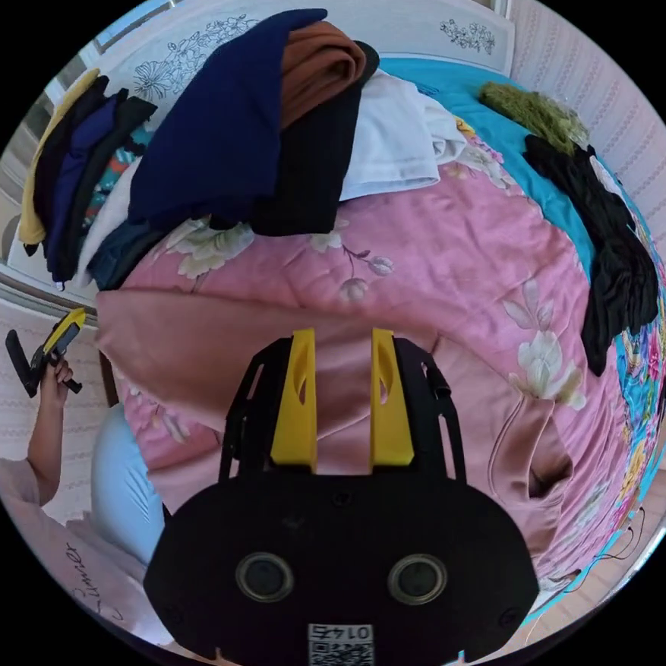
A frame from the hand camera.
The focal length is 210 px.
Question: quick check: point (449, 176) or point (293, 225) closer to cam?
[A] point (293, 225) [B] point (449, 176)
Answer: [A] point (293, 225)

Question: Between point (505, 219) and point (293, 225), how far is it?
[A] 29.7 centimeters [B] 18.4 centimeters
Answer: [A] 29.7 centimeters

Question: distance camera point (428, 260)
[A] 22.8 centimeters [B] 39.8 centimeters
Answer: [A] 22.8 centimeters

Question: Does point (511, 202) fall at a range of less than 50 centimeters from the camera?
[A] Yes [B] No
Answer: [A] Yes

